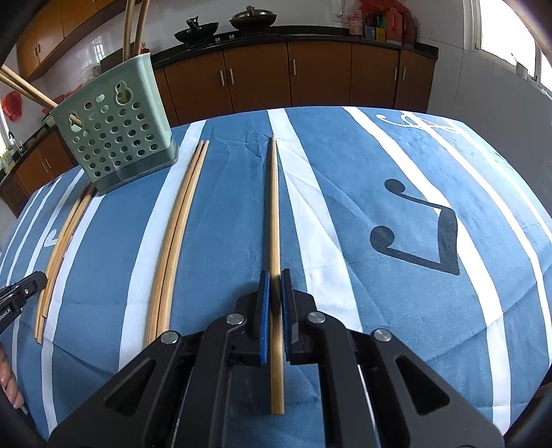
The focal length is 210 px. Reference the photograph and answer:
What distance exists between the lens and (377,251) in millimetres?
138

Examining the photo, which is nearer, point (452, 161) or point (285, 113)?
point (452, 161)

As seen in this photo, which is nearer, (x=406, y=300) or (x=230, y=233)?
(x=406, y=300)

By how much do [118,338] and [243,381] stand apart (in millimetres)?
96

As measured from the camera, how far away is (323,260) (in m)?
0.139

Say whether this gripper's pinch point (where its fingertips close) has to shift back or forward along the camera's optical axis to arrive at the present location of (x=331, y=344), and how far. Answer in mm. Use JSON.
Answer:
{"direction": "back", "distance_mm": 66}

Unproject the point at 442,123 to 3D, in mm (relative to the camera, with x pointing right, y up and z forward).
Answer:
(351, 213, 308)

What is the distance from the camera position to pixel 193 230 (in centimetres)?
16.4

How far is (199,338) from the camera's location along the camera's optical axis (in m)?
0.072

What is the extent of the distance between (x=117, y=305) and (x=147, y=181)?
0.511 ft

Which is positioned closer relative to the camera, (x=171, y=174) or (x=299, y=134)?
(x=171, y=174)

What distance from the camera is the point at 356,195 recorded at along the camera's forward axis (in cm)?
17.6

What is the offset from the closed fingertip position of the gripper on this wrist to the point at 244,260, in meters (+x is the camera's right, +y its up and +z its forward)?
(-0.023, 0.012, 0.014)

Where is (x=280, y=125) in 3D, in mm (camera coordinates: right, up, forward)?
(6, 137, 275)

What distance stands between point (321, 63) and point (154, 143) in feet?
4.209

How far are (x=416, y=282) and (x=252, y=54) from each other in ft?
4.413

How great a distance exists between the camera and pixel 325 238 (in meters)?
0.150

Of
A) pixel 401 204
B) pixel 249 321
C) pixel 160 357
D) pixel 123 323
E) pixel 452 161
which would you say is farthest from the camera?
pixel 452 161

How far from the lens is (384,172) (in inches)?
7.77

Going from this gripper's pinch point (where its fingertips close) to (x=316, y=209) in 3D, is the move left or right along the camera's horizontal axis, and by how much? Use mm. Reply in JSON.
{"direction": "right", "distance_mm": 31}

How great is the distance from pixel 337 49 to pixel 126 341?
150.9cm

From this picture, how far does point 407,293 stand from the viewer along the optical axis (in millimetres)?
115

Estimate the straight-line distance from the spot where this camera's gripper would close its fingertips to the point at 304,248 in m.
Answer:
0.031

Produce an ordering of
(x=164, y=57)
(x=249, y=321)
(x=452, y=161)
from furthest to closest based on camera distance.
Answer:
(x=164, y=57)
(x=452, y=161)
(x=249, y=321)

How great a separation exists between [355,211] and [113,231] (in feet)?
0.758

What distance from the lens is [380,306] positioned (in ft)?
0.371

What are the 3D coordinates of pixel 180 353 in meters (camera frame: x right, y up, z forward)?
(-0.034, -0.047, 0.061)
